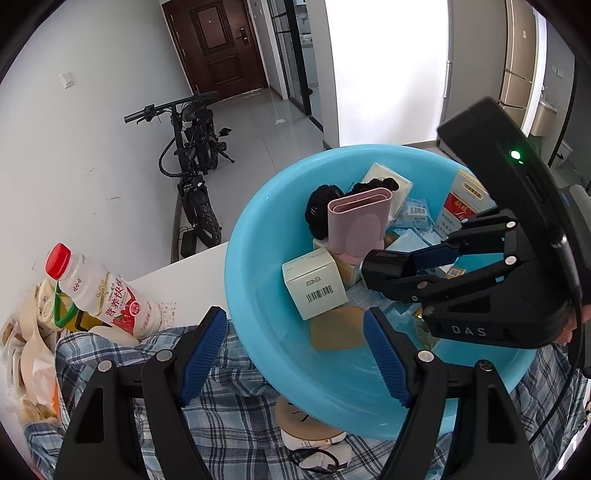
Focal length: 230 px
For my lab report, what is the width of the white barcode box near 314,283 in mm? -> 53 millimeters.
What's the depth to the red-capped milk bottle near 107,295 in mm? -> 195 millimeters.
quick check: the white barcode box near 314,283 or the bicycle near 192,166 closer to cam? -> The white barcode box.
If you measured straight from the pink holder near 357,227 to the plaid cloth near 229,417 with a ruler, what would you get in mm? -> 241 millimeters.
